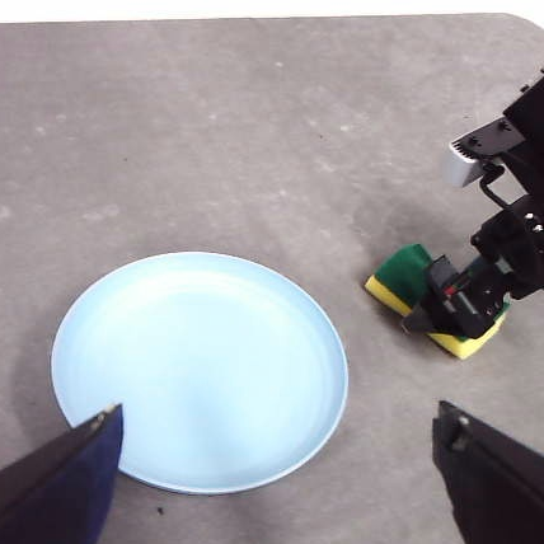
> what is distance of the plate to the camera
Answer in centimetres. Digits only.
42.0
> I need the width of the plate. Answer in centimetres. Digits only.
19.7
